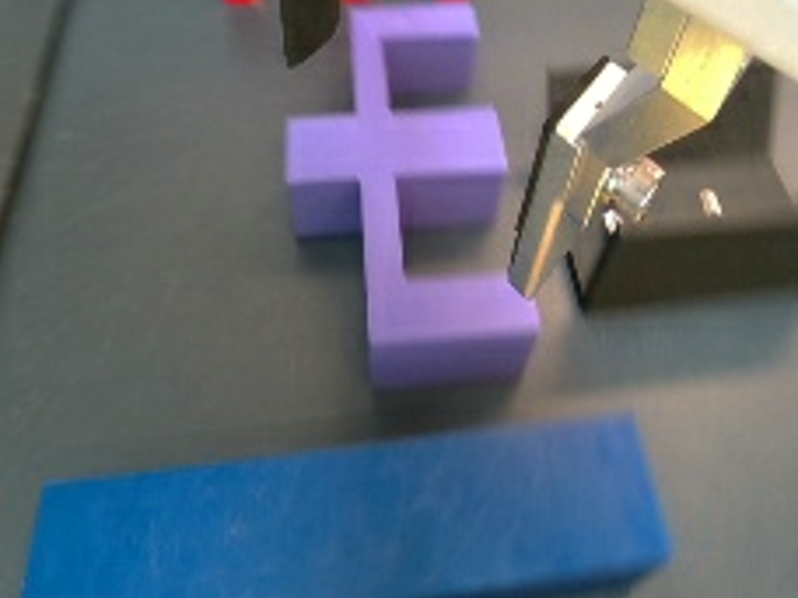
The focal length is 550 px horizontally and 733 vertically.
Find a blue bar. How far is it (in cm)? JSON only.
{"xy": [330, 540], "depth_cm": 17.0}
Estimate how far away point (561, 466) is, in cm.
18.1
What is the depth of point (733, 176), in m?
0.280
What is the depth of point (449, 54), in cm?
29.8
